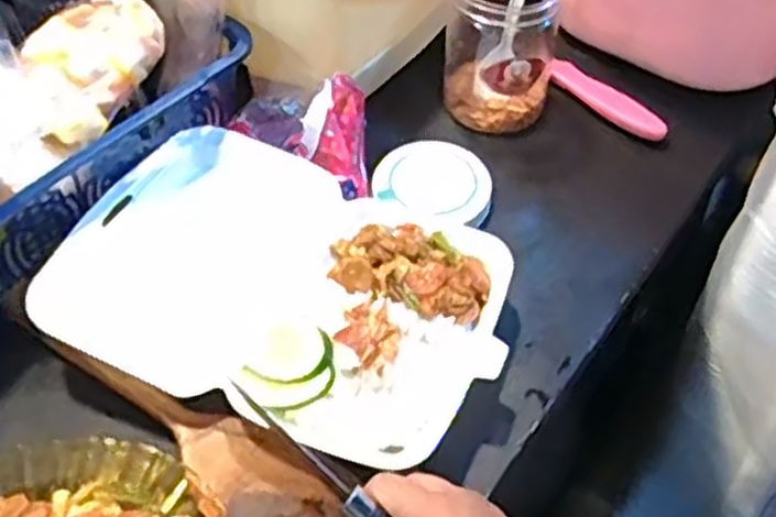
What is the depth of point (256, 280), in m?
0.538
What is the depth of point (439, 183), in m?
0.645
